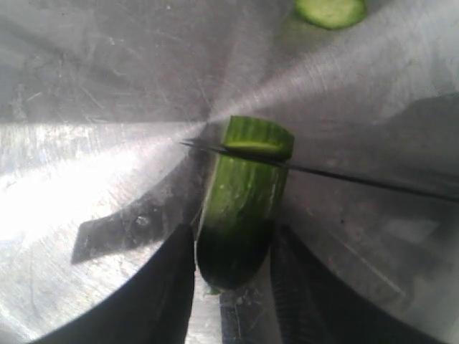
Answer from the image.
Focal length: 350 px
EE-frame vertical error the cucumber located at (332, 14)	3 in up.
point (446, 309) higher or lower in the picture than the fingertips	Lower.
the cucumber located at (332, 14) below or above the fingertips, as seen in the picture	Above.
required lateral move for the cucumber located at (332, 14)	Right.
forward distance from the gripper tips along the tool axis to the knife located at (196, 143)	1 in.
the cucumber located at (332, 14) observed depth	5 in.
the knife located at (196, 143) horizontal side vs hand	Left.
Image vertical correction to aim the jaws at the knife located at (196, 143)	Up.
